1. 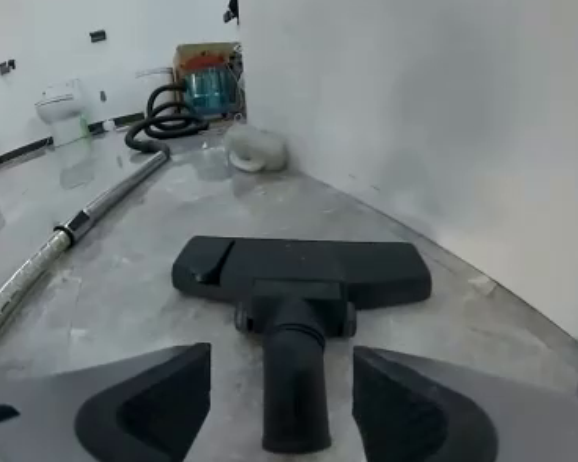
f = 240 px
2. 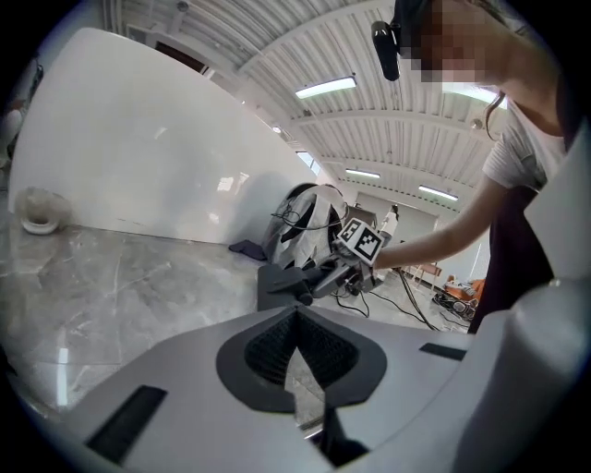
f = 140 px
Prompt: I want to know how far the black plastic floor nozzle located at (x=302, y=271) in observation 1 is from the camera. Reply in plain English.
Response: Roughly 20.9 centimeters from the viewpoint.

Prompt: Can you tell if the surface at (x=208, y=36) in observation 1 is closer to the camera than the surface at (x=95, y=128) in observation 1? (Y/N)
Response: N

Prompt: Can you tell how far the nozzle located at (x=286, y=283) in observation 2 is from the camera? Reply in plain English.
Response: It's 25.3 centimeters away.

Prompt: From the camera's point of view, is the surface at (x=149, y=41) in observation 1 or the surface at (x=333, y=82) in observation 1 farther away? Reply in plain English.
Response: The surface at (x=149, y=41) in observation 1 sits farther back.

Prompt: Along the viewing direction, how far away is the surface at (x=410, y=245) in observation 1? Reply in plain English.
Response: It's roughly 24.7 centimeters from the lens.

